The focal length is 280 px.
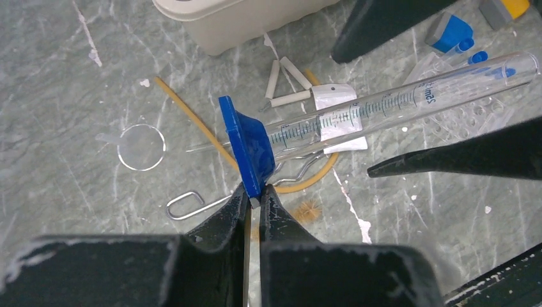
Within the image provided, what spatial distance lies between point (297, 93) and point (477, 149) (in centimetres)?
30.7

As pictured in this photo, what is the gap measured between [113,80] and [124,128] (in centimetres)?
6.8

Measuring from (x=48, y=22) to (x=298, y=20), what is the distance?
1.131 feet

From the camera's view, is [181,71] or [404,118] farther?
[181,71]

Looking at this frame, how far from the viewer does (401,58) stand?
39.4 centimetres

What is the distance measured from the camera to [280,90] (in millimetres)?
382

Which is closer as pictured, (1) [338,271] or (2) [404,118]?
(1) [338,271]

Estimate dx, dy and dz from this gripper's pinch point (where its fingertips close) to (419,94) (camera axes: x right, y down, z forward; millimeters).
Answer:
(90, -52, 5)

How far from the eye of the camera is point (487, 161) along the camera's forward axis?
8.0 cm

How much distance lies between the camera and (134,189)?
36.1 cm

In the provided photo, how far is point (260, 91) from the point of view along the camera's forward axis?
14.98 inches

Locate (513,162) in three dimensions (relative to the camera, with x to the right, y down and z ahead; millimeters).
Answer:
(65, 2, 73)

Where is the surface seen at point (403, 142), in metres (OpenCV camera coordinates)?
(0.186, -0.017, 0.383)

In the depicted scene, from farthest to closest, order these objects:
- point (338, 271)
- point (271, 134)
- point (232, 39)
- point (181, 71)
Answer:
point (181, 71)
point (232, 39)
point (271, 134)
point (338, 271)

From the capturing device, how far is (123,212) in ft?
1.17

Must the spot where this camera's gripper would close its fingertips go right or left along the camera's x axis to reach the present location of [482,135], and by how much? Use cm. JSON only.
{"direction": "right", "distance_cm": 6.9}

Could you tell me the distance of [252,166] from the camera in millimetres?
117

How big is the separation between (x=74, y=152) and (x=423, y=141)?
18.70 inches

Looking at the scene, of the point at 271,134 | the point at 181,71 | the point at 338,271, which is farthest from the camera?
the point at 181,71

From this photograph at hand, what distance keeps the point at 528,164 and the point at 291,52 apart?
0.35m

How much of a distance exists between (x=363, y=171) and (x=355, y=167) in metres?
0.01

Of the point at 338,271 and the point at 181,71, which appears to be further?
the point at 181,71

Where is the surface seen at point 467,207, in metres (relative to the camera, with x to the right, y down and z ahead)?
(0.274, 0.073, 0.379)

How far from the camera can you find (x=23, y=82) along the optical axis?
0.37 meters

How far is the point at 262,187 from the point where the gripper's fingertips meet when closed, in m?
0.02

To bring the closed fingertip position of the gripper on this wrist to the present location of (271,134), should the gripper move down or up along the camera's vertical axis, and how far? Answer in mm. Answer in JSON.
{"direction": "up", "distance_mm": 28}

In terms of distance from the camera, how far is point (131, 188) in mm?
361
